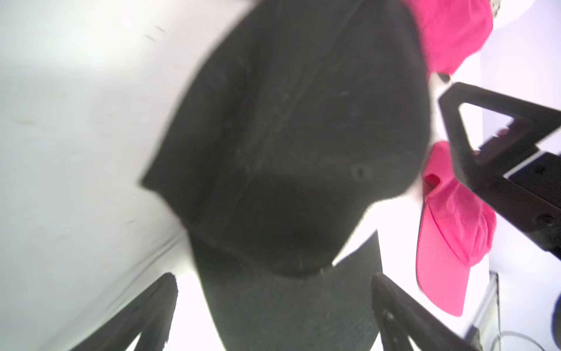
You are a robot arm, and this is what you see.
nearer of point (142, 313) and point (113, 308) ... point (142, 313)
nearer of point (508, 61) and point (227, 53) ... point (227, 53)
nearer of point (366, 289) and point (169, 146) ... point (169, 146)
